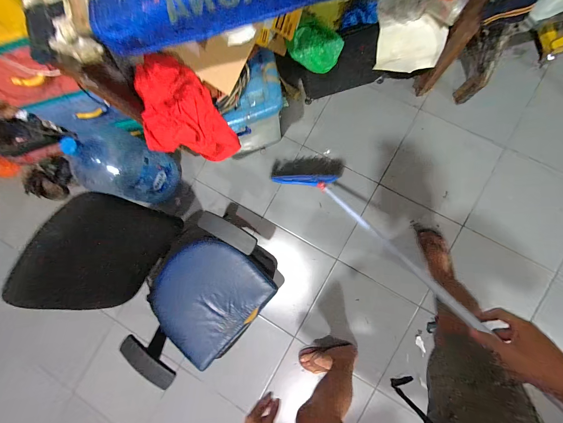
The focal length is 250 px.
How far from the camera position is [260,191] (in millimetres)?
1268

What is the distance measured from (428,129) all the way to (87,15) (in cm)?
126.9

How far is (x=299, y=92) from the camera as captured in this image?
125.0 centimetres

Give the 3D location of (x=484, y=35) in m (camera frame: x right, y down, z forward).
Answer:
(0.750, -0.650, 0.930)

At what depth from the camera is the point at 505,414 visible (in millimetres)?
412

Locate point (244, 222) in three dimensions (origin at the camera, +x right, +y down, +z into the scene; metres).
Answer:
(-0.180, 0.053, 1.232)

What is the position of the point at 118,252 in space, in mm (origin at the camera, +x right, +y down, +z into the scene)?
(-654, 166, 1009)

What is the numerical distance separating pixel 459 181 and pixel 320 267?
72.8 centimetres

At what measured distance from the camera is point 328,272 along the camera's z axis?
1.163 meters

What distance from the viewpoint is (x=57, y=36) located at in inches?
20.93

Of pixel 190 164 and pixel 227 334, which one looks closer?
pixel 227 334

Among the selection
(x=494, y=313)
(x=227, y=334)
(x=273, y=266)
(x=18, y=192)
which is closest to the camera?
(x=494, y=313)

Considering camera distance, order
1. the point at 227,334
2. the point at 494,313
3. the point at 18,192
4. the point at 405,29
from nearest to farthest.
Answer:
the point at 494,313 → the point at 405,29 → the point at 227,334 → the point at 18,192

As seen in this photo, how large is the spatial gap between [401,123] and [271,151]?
2.149 ft

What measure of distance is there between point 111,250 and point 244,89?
789mm

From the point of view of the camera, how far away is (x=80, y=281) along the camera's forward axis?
0.893 metres

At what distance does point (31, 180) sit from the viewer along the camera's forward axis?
1337mm

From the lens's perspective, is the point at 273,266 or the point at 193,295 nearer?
the point at 193,295

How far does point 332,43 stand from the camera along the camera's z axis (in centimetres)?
88.4

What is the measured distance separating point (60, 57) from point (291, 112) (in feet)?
3.053

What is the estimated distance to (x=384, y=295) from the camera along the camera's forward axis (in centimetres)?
114.5

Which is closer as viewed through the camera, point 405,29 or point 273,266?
point 405,29

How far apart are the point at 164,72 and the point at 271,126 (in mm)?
529
